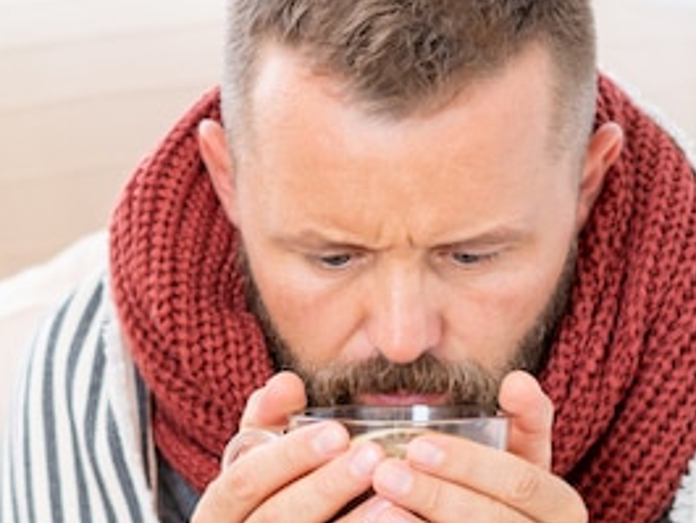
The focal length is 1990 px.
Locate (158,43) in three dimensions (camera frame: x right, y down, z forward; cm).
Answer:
(-16, -19, 175)

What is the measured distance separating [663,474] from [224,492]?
29 centimetres

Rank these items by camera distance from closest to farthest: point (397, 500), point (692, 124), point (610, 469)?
point (397, 500)
point (610, 469)
point (692, 124)

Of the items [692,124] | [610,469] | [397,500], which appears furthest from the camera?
[692,124]

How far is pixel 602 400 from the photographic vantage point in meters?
1.20

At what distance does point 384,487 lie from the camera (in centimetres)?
103

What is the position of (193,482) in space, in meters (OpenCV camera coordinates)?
(-0.10, 0.14, 1.26)

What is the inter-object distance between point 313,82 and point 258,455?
0.71 ft

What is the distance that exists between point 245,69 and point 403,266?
0.16m

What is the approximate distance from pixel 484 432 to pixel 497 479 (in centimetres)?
3

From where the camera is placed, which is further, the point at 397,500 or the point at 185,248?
the point at 185,248

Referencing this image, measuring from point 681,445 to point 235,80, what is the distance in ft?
1.14

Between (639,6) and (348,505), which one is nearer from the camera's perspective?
(348,505)

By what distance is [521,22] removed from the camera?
1142 millimetres

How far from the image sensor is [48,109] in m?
1.70

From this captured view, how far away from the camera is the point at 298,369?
1199 millimetres

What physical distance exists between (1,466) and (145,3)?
56 cm

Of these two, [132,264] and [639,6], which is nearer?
[132,264]

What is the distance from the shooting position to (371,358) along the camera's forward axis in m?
1.15

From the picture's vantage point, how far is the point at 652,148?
1275 millimetres

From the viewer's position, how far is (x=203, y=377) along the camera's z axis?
3.99 ft

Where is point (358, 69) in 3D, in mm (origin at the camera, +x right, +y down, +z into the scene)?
(6, -105, 1101)

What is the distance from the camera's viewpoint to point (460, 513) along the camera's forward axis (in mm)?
1031
